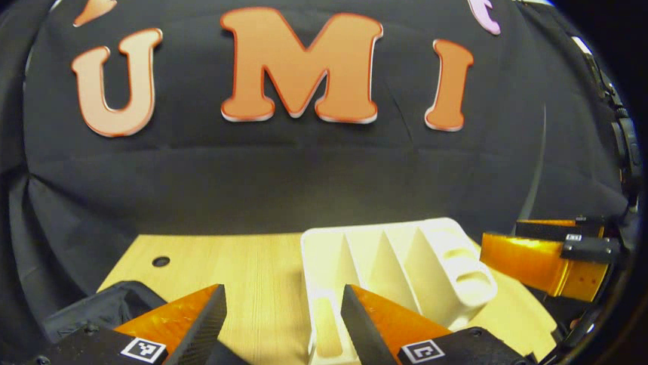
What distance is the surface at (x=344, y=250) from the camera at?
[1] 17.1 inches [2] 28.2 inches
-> [1]
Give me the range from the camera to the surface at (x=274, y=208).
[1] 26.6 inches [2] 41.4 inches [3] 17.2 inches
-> [1]
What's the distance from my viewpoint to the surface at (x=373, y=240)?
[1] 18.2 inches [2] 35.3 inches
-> [1]
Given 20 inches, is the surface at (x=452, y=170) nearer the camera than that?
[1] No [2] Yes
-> [1]
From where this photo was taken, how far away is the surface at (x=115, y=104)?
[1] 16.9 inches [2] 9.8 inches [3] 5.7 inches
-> [1]
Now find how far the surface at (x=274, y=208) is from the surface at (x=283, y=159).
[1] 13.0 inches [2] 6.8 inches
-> [2]
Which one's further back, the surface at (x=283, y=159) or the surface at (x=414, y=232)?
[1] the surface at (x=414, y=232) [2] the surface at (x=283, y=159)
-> [2]
